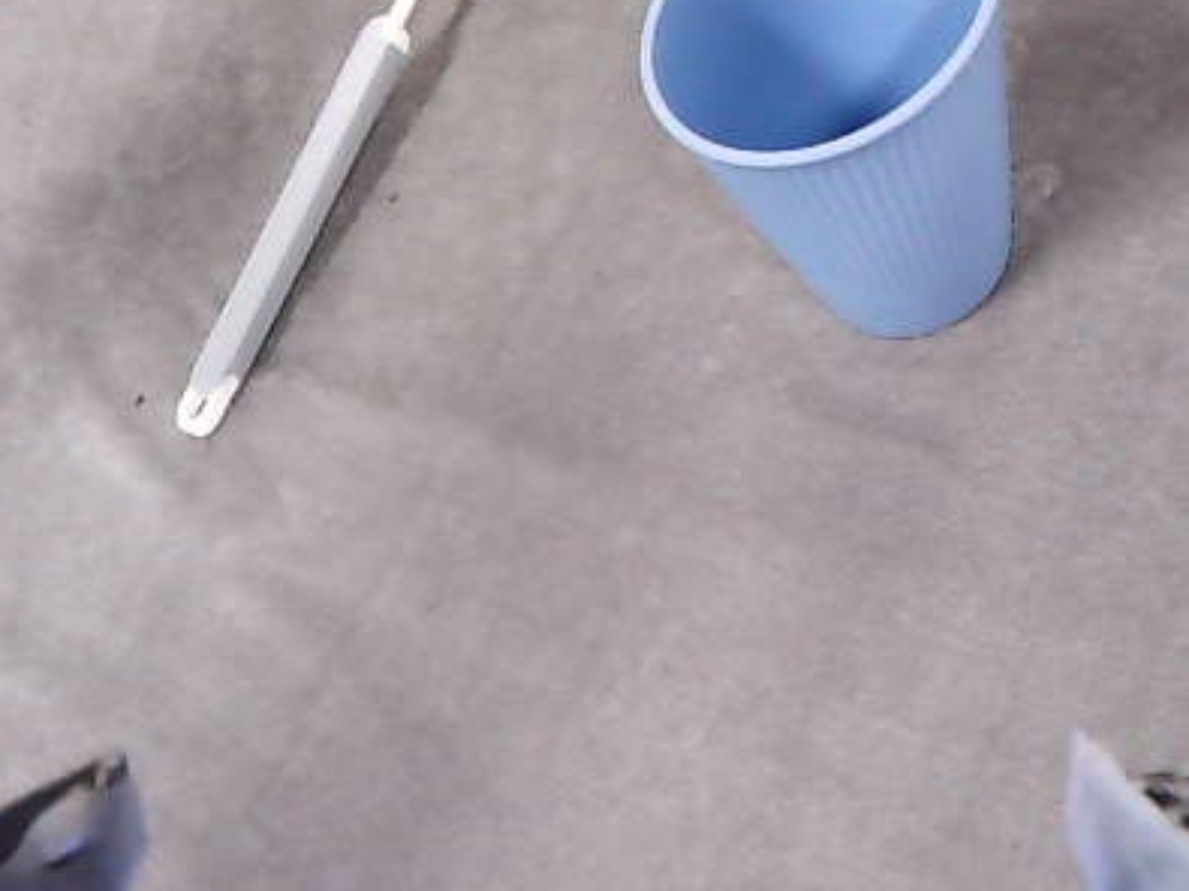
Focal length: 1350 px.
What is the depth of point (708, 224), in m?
0.43
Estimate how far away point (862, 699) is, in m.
0.35
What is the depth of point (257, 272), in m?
0.48
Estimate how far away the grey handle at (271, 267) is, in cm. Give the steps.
True size ≈ 16.4 cm
Endpoints: (190, 431), (393, 24)
Apparent size = √((393 − 190)² + (431 − 24)²) = 455 px
Depth = focal length × true size ÷ apparent size = 1350 × 16.4 ÷ 455 = 48.7 cm
